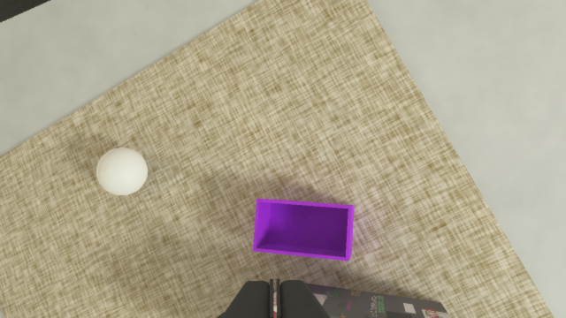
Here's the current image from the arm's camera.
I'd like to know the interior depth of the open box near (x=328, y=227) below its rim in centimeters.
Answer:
3.5
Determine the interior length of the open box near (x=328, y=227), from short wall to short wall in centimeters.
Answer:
6.4
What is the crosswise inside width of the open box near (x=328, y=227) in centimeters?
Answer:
3.3
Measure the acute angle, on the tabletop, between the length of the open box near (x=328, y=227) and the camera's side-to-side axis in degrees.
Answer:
4
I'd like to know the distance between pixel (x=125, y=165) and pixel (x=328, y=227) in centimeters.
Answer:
16.7
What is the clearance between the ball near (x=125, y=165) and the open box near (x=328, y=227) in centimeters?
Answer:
10.3
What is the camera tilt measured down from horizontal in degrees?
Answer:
76
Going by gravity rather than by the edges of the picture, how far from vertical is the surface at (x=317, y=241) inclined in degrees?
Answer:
90
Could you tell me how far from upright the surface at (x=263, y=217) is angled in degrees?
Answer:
0
